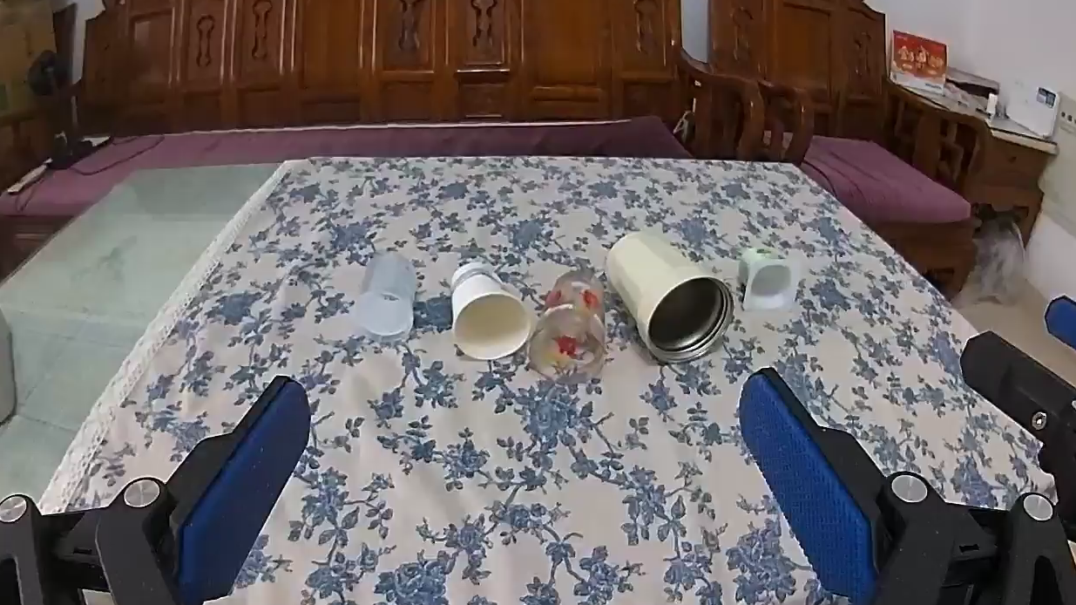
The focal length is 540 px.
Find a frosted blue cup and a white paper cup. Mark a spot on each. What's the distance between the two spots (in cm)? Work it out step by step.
Frosted blue cup: at (389, 295), depth ≈ 48.5 cm
White paper cup: at (489, 315), depth ≈ 46.8 cm
Difference across the image ≈ 9.6 cm
Depth difference = 48.5 − 46.8 = 1.7 cm
Straight-line distance = √(difference across the image² + depth difference²) = √(9.6² + 1.7²) = 9.7 cm
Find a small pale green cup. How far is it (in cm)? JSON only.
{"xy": [768, 280], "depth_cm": 54.1}
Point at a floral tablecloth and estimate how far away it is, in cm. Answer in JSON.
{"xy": [528, 489], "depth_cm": 35.3}
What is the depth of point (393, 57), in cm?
149.7
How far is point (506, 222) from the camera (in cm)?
72.2
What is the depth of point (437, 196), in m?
0.792
